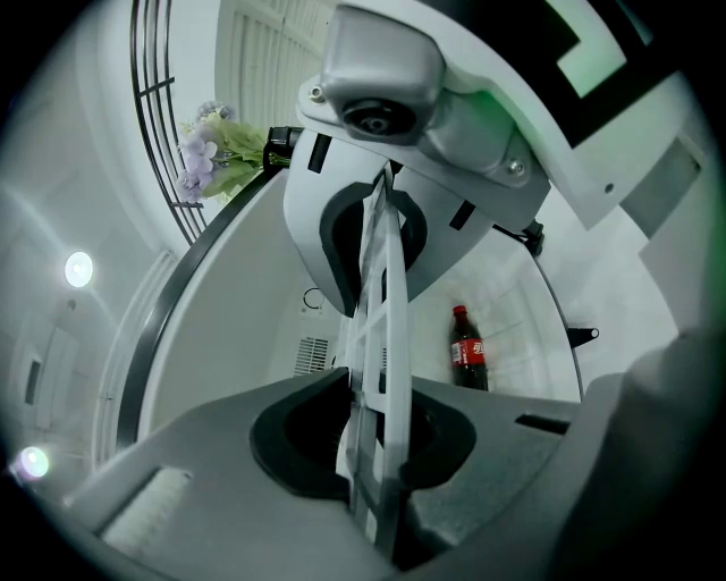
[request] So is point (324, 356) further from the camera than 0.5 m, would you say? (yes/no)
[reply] No.
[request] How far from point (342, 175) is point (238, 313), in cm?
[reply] Approx. 15.0 cm.
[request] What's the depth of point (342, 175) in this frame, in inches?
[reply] Approx. 3.1 in.
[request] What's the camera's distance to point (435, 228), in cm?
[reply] Approx. 8.9 cm.
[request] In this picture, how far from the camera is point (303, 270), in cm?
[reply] Approx. 33.0 cm.
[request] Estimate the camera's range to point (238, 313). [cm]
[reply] Approx. 14.2 cm.
